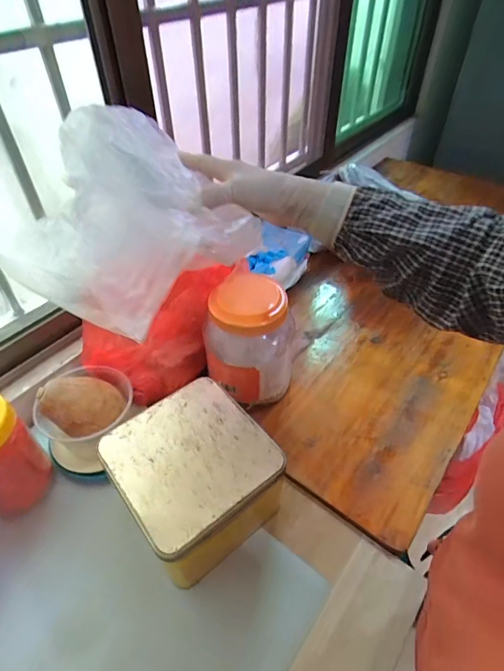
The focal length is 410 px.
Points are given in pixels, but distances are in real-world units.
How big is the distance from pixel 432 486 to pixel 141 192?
549 millimetres

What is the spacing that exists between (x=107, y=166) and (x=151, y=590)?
1.834ft

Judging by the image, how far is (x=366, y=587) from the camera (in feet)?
1.66

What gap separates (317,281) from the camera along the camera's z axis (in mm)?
966

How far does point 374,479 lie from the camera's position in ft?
1.96

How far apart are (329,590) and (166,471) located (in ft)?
0.84

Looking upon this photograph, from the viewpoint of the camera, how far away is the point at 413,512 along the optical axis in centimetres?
56.1

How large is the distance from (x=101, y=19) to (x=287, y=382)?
58.4cm

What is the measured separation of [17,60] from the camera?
100.9cm

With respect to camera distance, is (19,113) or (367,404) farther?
(19,113)

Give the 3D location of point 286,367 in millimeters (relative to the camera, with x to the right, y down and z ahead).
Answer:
(59, 54, 691)

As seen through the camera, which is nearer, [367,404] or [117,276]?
[117,276]

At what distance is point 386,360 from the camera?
0.76m

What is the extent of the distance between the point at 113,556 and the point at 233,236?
50.2 cm

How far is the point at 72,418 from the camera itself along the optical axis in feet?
1.88

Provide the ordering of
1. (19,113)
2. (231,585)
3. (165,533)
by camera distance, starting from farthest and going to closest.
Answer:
(19,113) > (231,585) > (165,533)

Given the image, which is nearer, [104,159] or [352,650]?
[104,159]

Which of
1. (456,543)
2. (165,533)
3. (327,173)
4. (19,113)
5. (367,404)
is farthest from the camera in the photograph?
(19,113)

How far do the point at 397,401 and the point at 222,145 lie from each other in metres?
0.73

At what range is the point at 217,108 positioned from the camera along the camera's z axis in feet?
3.04

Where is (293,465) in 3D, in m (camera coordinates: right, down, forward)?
(0.063, 0.198, 0.619)

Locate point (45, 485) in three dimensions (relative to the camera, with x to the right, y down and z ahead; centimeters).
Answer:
(-29.5, 21.5, 58.3)

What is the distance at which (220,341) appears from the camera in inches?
23.62
